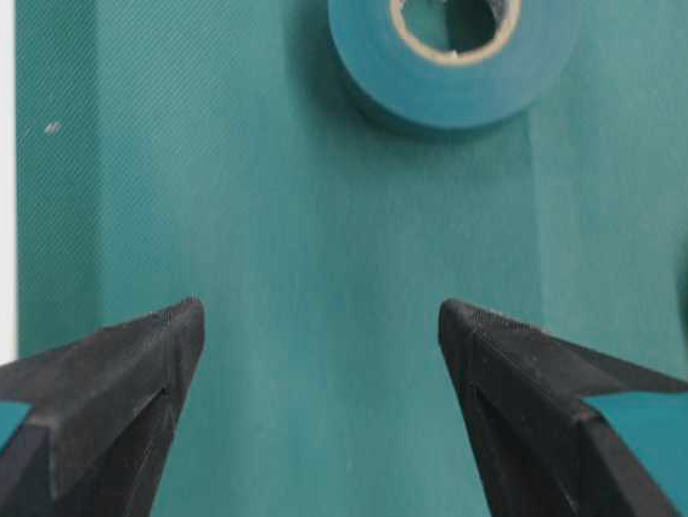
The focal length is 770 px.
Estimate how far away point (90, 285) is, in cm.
22.9
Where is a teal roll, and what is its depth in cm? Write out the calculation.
Pixel: (454, 73)
Endpoints: (343, 66), (563, 66)
Apparent size = 563 - 343 = 220 px
Real size: about 6.2 cm
Distance = focal length * real size / apparent size = 770 * 6.2 / 220 = 21.7 cm
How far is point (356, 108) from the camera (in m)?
0.235
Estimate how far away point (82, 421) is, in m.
0.106
